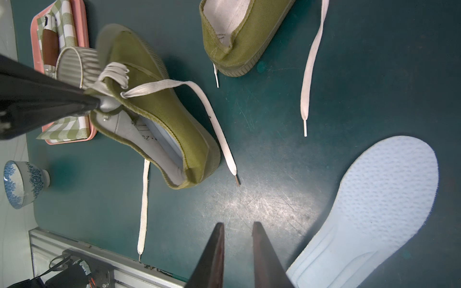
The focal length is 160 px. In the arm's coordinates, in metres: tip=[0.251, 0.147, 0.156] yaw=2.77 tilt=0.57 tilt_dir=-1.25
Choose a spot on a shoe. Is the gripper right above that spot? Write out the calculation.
Shoe: pixel (159, 105)
Where the gripper would land: (273, 175)
Offset right in the picture ≈ -0.128 m
Offset up in the picture ≈ 0.090 m
Picture right, in the arm's axes = (cos(yaw), sin(yaw)) = (cos(2.77), sin(2.77)) = (-0.932, 0.363)
Picture up, in the arm's axes = (-sin(yaw), cos(yaw)) = (-0.363, -0.932)
Move = offset right × picture right + offset up × picture up = -0.128 × (-0.932, 0.363) + 0.090 × (-0.363, -0.932) = (0.087, -0.130) m
Goal = tip + move = (0.251, 0.147) + (0.087, -0.130) = (0.338, 0.017) m
Length of the move = √(0.087² + (-0.130)²) = 0.156 m
Lined up (within 0.02 m)? 0.156 ≥ 0.02, so no
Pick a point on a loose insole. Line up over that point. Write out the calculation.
Loose insole: pixel (373, 199)
Where the gripper would land: (273, 175)
Offset right in the picture ≈ 0.118 m
Offset up in the picture ≈ -0.015 m
Picture right, in the arm's axes = (cos(yaw), sin(yaw)) = (cos(2.77), sin(2.77)) = (-0.932, 0.363)
Picture up, in the arm's axes = (-sin(yaw), cos(yaw)) = (-0.363, -0.932)
Move = offset right × picture right + offset up × picture up = 0.118 × (-0.932, 0.363) + (-0.015) × (-0.363, -0.932) = (-0.105, 0.057) m
Goal = tip + move = (0.251, 0.147) + (-0.105, 0.057) = (0.146, 0.204) m
Length of the move = √((-0.105)² + 0.057²) = 0.119 m
Lined up to begin with (within 0.02 m)? 0.119 ≥ 0.02, so no
